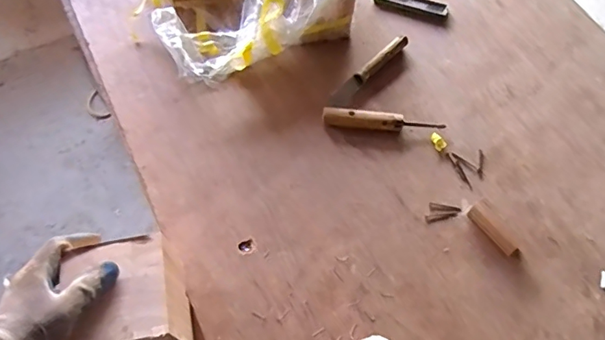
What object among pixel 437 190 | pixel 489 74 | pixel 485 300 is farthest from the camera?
pixel 489 74

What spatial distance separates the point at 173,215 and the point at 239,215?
95 mm

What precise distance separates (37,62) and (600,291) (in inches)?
79.00

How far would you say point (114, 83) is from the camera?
819mm

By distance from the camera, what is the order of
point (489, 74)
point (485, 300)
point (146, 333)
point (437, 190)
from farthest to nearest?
point (489, 74)
point (437, 190)
point (485, 300)
point (146, 333)

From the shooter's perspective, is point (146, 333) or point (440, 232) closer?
point (146, 333)

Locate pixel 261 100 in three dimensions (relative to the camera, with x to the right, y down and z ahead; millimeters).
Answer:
(-68, -113, 812)

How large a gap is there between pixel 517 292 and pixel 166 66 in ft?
2.073

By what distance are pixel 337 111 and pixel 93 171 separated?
1.133 m

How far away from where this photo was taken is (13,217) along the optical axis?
62.77 inches

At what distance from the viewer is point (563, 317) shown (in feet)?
2.120

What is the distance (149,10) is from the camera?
0.857 meters

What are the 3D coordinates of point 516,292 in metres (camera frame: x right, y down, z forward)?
(0.286, 0.164, 0.663)

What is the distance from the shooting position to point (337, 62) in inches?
32.39

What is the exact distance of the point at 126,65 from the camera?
840 millimetres

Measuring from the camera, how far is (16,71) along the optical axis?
6.261 feet

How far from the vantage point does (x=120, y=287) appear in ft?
1.699

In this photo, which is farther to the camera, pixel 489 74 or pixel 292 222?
pixel 489 74

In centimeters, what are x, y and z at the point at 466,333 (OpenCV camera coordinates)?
(21.0, 21.0, 63.5)

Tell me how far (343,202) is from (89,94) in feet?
4.572

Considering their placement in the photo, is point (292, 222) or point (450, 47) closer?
point (292, 222)

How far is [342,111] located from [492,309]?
1.160 feet

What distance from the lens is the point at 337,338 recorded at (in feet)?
2.083
